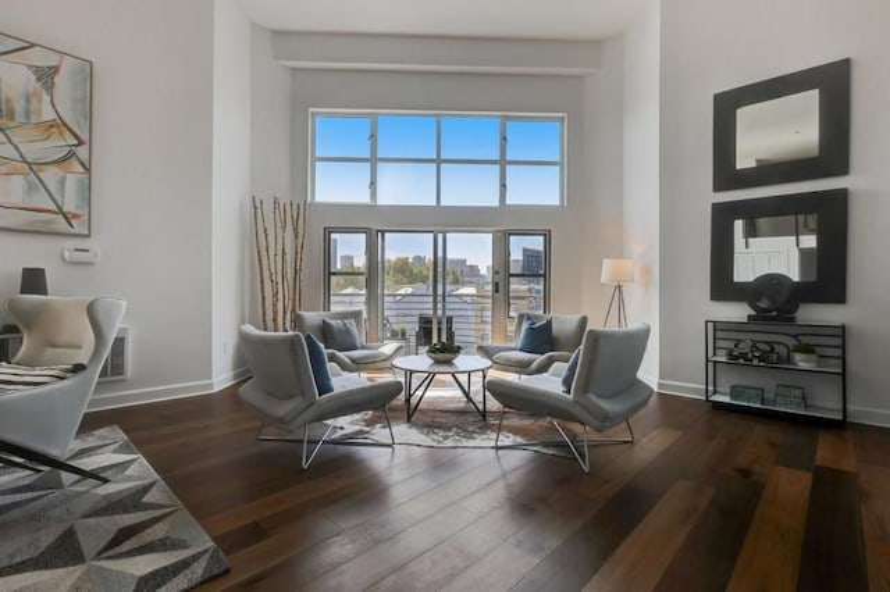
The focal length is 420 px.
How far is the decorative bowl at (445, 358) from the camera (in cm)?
379.3
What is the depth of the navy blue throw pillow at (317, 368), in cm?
269.3
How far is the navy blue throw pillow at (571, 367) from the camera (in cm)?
276.8
